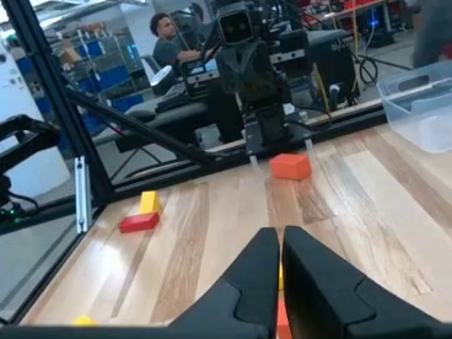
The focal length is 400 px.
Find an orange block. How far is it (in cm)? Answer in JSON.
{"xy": [290, 166], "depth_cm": 61.6}
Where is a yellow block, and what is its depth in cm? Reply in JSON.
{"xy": [151, 203], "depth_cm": 67.9}
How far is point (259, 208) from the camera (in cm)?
57.0
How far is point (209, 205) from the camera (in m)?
0.629
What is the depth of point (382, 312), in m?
0.062
